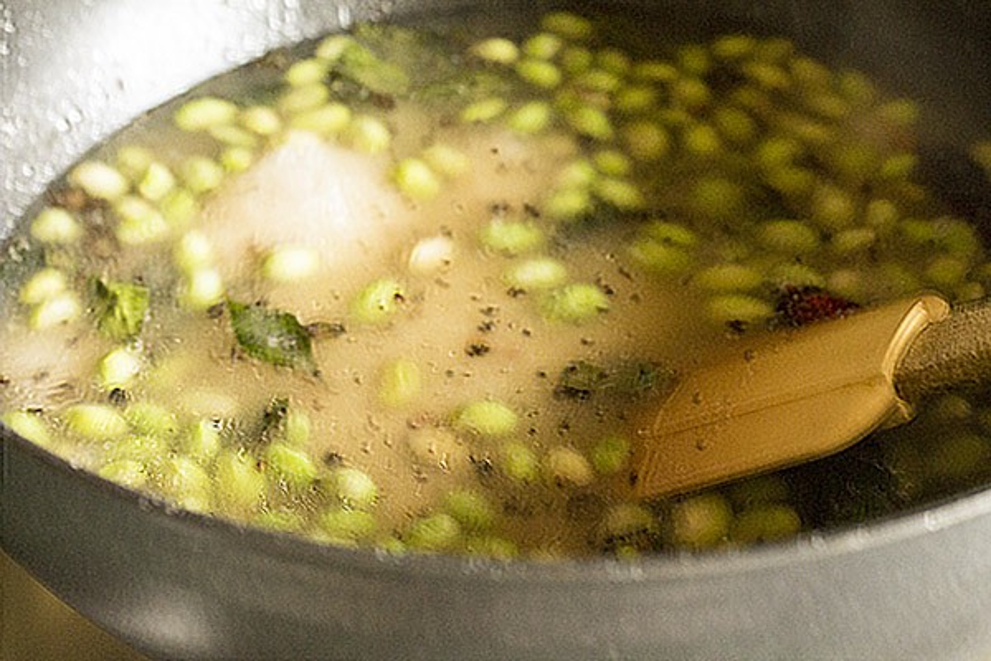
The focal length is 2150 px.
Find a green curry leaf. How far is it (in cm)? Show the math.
Pixel: (271, 336)
Endpoints: (228, 308), (316, 366)
Apparent size = √((316 − 228)² + (366 − 308)²) = 105 px
True size ≈ 2.4 cm
Depth = focal length × true size ÷ apparent size = 2150 × 2.4 ÷ 105 = 49.1 cm
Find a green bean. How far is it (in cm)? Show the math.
Pixel: (765, 524)
Endpoints: (730, 531), (798, 518)
Apparent size = √((798 − 730)² + (531 − 518)²) = 69 px
True size ≈ 1.4 cm
Depth = focal length × true size ÷ apparent size = 2150 × 1.4 ÷ 69 = 43.6 cm
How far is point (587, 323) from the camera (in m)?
0.487
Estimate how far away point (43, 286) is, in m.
0.495
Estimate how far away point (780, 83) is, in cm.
56.0
